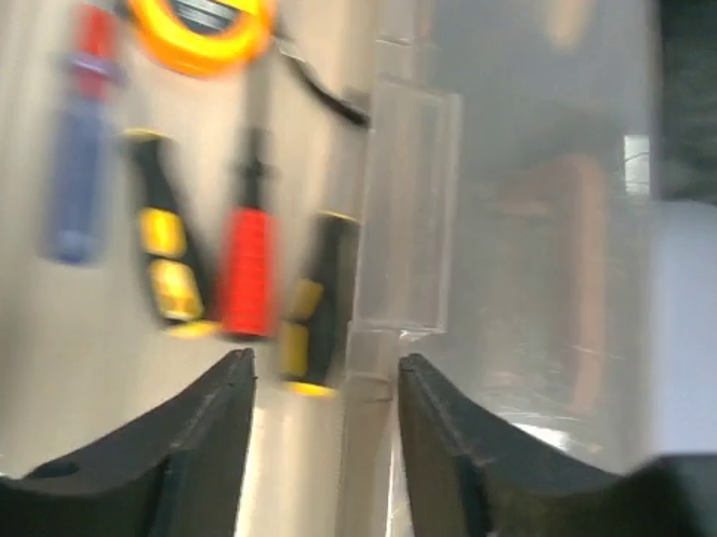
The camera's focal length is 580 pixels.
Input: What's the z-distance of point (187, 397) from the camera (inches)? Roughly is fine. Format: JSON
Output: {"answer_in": 4}
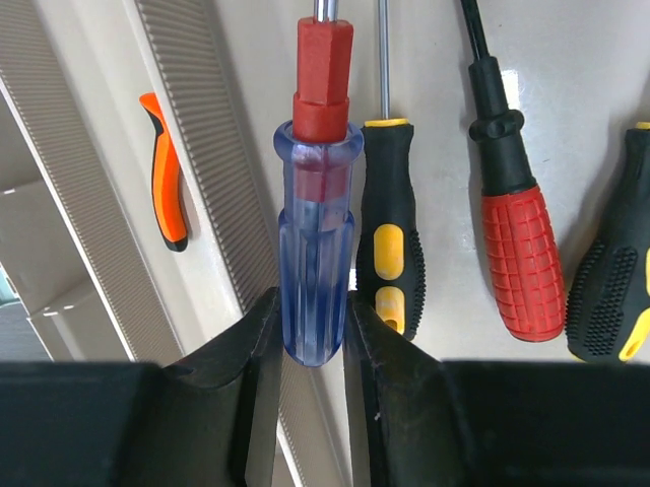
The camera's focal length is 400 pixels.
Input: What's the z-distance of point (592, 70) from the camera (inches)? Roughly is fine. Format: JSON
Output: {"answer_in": 5}
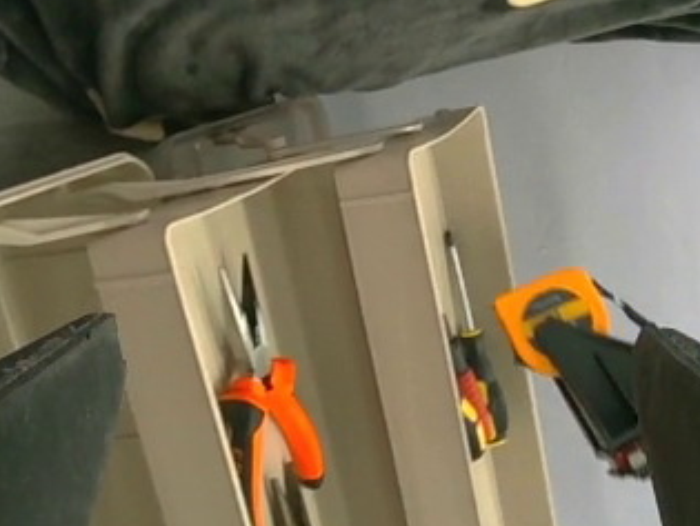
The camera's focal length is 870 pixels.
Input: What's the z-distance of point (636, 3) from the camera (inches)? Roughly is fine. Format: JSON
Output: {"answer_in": 24}
